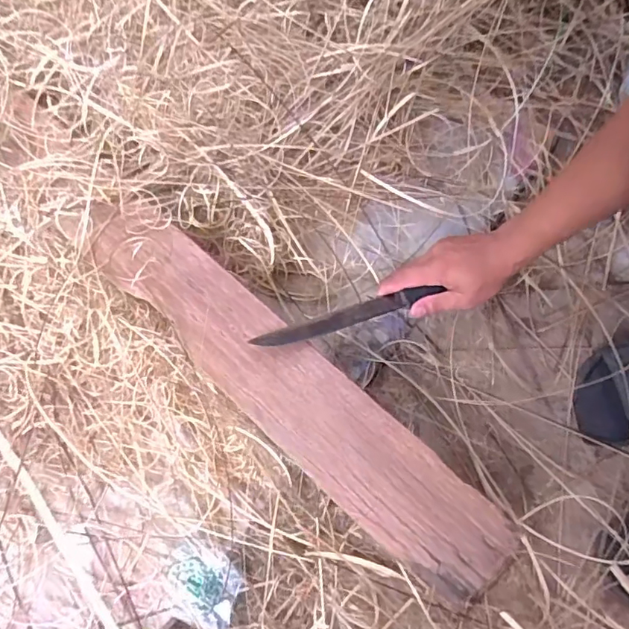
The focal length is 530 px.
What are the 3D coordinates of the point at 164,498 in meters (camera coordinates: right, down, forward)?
(-0.190, 0.233, 0.674)

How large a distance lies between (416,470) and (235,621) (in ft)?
0.968

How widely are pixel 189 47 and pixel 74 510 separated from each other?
60.3cm

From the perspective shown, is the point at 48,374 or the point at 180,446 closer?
the point at 180,446

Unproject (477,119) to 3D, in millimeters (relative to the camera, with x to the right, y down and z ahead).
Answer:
(211, -252, 689)

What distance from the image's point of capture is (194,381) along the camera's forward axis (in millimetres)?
674

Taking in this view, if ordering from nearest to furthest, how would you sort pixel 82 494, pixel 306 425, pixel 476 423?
1. pixel 306 425
2. pixel 476 423
3. pixel 82 494

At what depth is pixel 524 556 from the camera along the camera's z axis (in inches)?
22.79

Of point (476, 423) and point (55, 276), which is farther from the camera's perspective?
point (55, 276)

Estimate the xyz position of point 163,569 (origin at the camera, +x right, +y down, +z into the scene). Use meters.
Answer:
(-0.182, 0.307, 0.642)

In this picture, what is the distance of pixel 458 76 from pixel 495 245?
0.235 meters

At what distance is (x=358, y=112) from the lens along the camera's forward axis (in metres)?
0.640

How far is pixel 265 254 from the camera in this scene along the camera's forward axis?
693 millimetres

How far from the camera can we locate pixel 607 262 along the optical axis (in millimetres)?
667

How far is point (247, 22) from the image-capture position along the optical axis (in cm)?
61.0

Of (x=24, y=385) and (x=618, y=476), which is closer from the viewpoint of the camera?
(x=618, y=476)

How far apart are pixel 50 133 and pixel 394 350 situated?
1.782ft

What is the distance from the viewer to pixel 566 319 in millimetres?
653

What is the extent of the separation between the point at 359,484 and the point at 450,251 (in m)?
0.276

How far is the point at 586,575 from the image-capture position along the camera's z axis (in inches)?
22.23

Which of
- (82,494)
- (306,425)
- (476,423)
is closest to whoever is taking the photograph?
(306,425)

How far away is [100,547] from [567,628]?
542 millimetres

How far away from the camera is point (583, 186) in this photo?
1.634 ft
